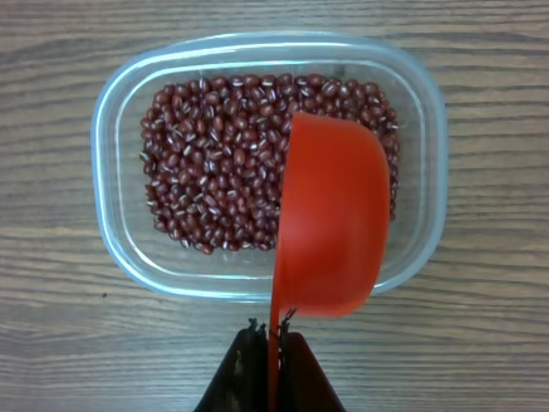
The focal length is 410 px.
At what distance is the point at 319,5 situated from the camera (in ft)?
0.78

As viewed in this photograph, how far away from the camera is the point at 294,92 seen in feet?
0.64

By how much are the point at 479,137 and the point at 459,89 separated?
3.1cm

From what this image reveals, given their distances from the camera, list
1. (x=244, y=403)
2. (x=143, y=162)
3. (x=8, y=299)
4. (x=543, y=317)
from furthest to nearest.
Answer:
(x=8, y=299), (x=543, y=317), (x=143, y=162), (x=244, y=403)

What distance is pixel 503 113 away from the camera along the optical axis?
0.24 m

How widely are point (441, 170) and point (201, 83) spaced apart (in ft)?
0.39

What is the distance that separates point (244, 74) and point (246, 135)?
0.03 metres

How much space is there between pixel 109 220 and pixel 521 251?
0.789 ft

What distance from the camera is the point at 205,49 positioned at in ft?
0.57

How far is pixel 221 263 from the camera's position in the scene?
23.3 cm

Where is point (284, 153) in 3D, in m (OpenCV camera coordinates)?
(0.005, -0.026, 0.204)

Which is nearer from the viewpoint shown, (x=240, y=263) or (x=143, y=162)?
(x=143, y=162)

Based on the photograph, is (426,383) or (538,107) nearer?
(538,107)

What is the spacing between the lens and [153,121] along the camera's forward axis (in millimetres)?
204

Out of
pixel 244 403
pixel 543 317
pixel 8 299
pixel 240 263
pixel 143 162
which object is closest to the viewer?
pixel 244 403

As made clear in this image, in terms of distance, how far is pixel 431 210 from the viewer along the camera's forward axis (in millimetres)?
181

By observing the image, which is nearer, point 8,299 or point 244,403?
point 244,403

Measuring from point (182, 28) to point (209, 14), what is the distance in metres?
0.02

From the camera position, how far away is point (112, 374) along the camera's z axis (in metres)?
0.28

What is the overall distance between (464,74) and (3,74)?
0.28 meters

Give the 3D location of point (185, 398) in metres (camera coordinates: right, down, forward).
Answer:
(-0.061, 0.132, 0.280)

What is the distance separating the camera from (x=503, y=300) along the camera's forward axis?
25.7 centimetres

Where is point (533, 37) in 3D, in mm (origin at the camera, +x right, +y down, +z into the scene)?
(152, -99, 234)
